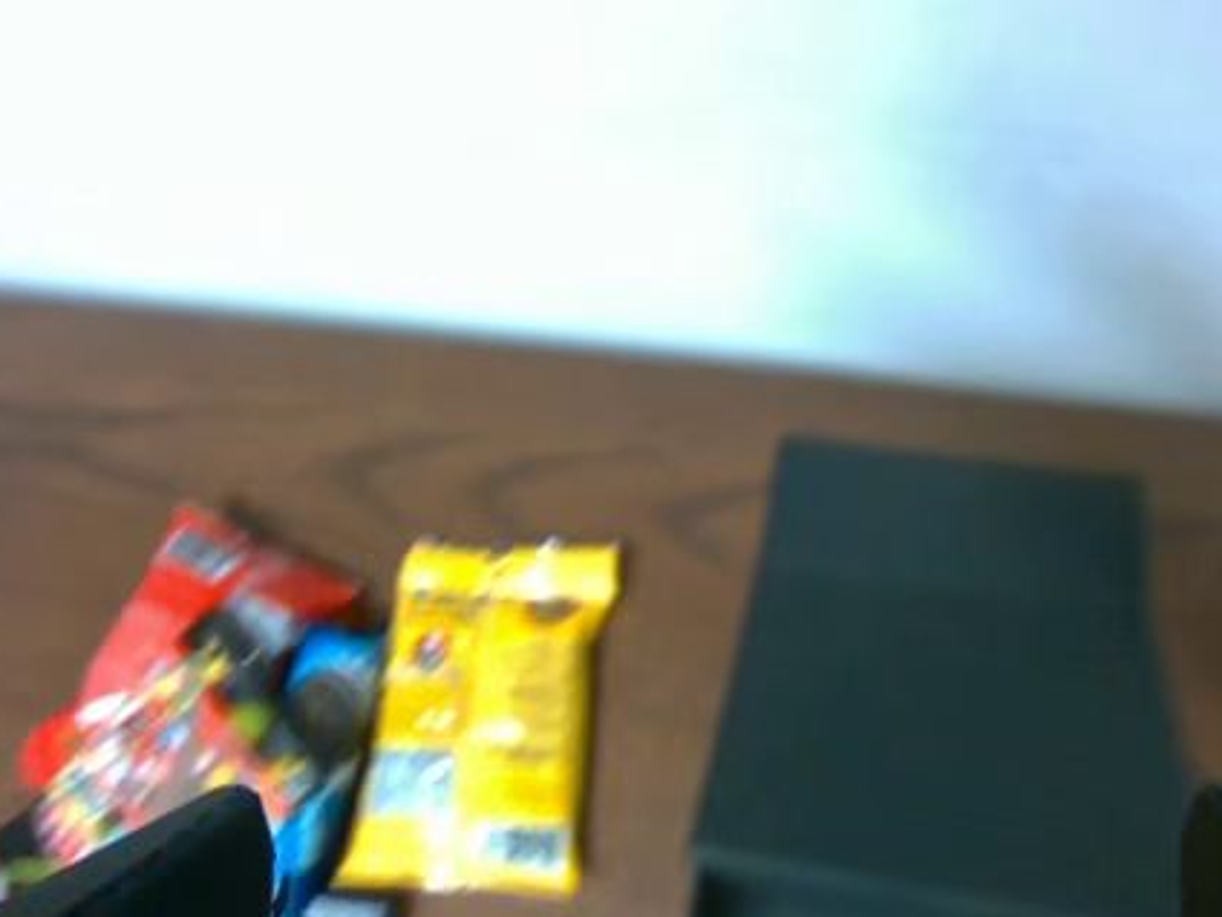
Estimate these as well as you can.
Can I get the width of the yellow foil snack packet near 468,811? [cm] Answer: approx. 10.0 cm
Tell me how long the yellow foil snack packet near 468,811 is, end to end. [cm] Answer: approx. 16.5 cm
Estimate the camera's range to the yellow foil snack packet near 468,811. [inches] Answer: approx. 16.9 in
